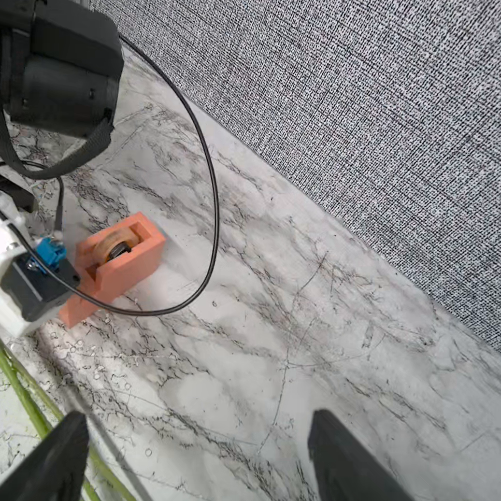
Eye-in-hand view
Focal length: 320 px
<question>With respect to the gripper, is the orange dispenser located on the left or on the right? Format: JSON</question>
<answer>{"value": "left"}</answer>
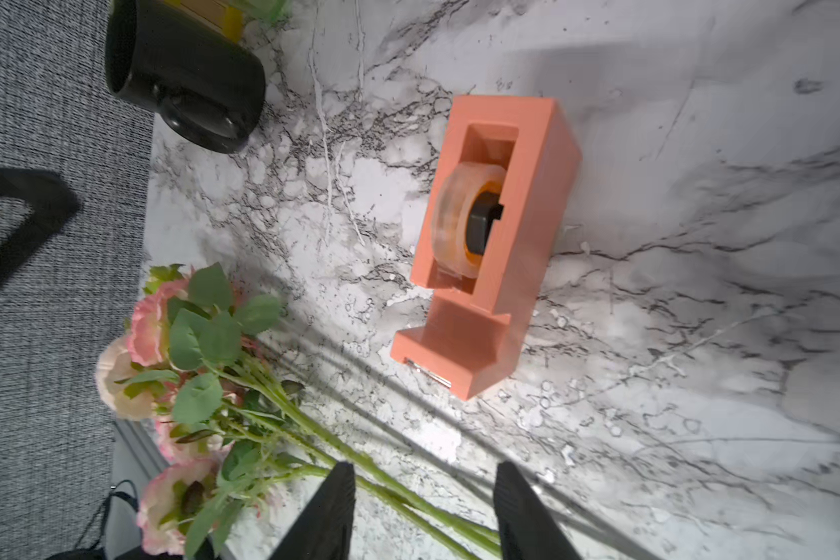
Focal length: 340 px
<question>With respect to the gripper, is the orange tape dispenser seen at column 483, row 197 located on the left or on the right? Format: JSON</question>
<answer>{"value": "right"}</answer>
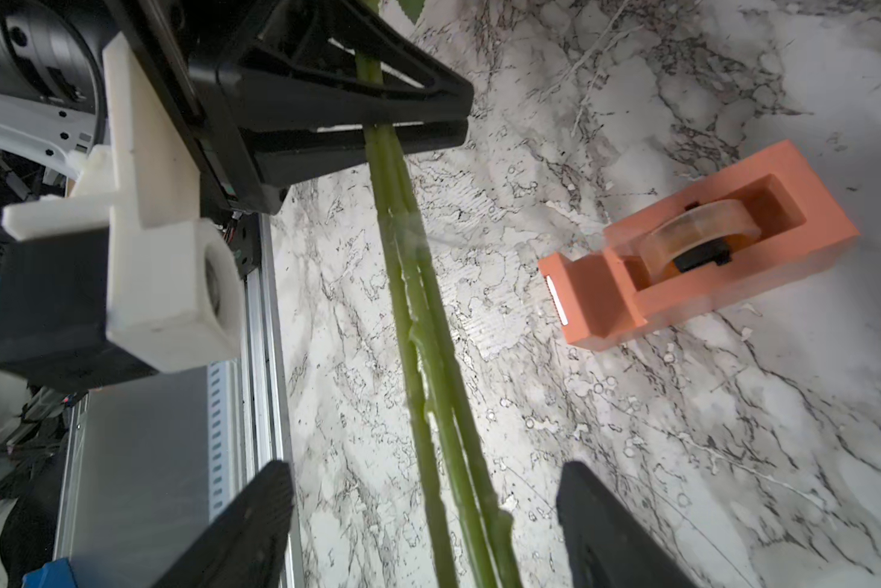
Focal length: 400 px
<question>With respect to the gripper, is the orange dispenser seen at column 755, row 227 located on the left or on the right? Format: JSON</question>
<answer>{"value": "right"}</answer>
